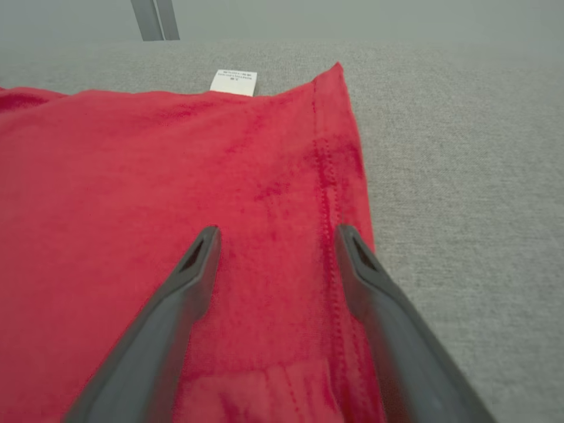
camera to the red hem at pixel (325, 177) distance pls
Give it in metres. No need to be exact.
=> 0.13 m
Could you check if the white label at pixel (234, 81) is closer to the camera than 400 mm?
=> yep
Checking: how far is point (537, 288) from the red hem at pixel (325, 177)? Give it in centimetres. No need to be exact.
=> 9 cm
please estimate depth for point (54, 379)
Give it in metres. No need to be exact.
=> 0.08 m
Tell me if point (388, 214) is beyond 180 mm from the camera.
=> nope
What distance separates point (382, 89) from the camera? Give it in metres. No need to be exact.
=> 0.20 m
